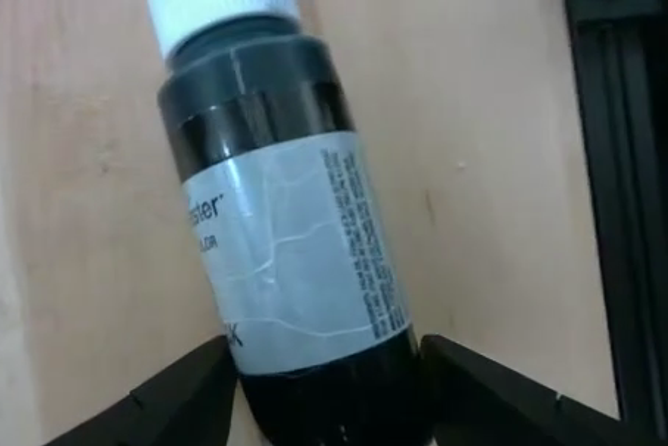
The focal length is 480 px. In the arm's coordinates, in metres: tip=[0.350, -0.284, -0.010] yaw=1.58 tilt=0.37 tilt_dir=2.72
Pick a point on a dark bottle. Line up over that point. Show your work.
Dark bottle: pixel (283, 250)
Going straight down, the gripper lands at: (330, 352)
Gap right in the picture ≈ -0.015 m
Gap up in the picture ≈ 0.022 m
Picture right, in the arm's axes = (cos(yaw), sin(yaw)) = (cos(1.58), sin(1.58)) = (-0.009, 1.000)
Picture up, in the arm's axes = (-sin(yaw), cos(yaw)) = (-1.000, -0.009)
Move = gap right × picture right + gap up × picture up = -0.015 × (-0.009, 1.000) + 0.022 × (-1.000, -0.009) = (-0.022, -0.015) m
New position = tip + move = (0.350, -0.284) + (-0.022, -0.015) = (0.328, -0.299) m
Length of the move = √((-0.022)² + (-0.015)²) = 0.027 m
Already lined up (within 0.02 m)? 0.027 ≥ 0.02, so no
